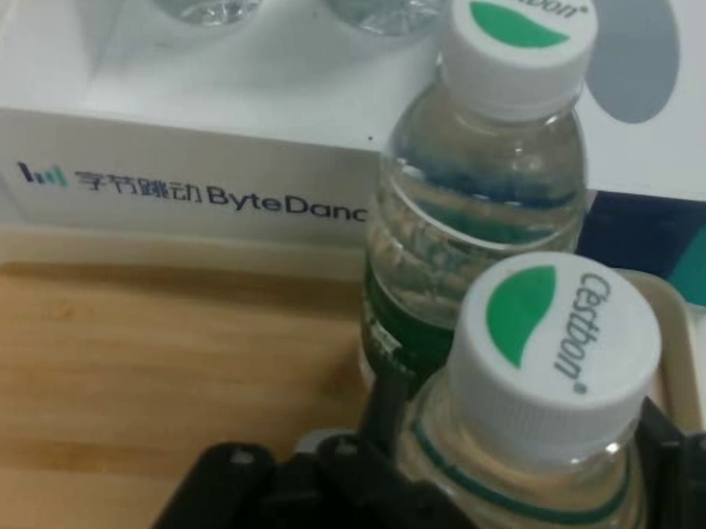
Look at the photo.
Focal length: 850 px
The point at (33, 491) — depth (centimeters)? 31.9 cm or so.
Camera-to-point at (573, 92) range (centimeters)? Approximately 19.1 cm.
How far does the point at (640, 102) lie from the point of view of this shot (centimeters)? Maybe 32.4 cm.
Estimate depth: the point at (171, 452). Use centimeters. About 32.7 cm from the camera.
How far does the camera sit from the point at (350, 11) (centimeters)? Maybe 43.5 cm.
Kindly provide the distance between the point at (693, 265) and the point at (573, 92). Use centimeters. Looks like 17.3 cm.
